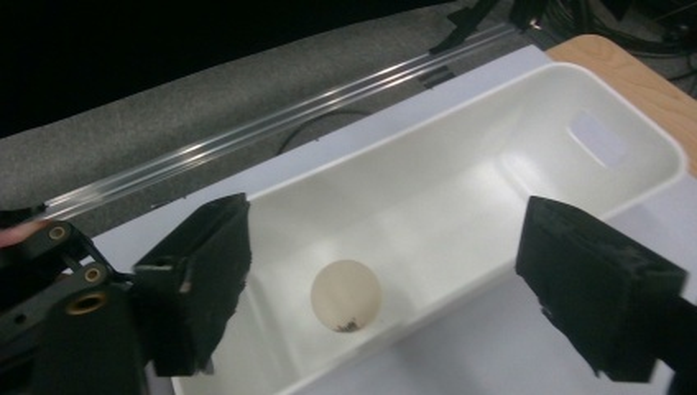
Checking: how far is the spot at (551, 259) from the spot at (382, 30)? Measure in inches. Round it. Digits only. 56
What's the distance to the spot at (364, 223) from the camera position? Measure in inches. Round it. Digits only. 11
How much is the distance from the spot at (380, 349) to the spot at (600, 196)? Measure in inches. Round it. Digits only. 7
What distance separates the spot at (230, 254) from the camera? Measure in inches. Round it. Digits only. 3
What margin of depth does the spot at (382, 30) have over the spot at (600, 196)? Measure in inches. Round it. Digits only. 44
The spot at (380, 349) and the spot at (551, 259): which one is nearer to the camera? spot at (551, 259)
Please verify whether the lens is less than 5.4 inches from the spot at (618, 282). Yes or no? yes
